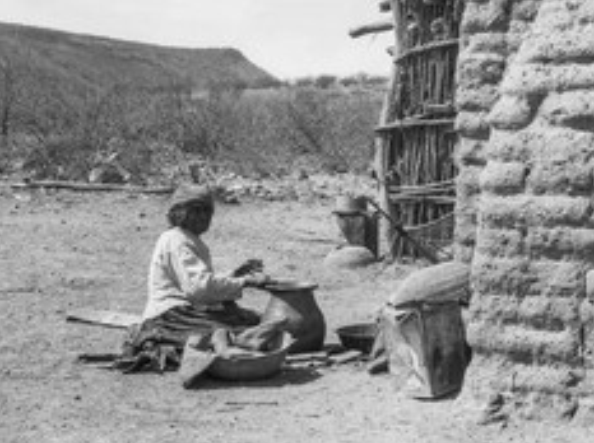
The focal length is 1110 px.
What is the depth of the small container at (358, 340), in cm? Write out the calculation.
Edges: (335, 332), (376, 332)
True size ≈ 25.6 cm
Apparent size = 376 - 335 = 41 px
Depth = focal length · true size / apparent size = 1110 · 25.6 / 41 = 693.1 cm
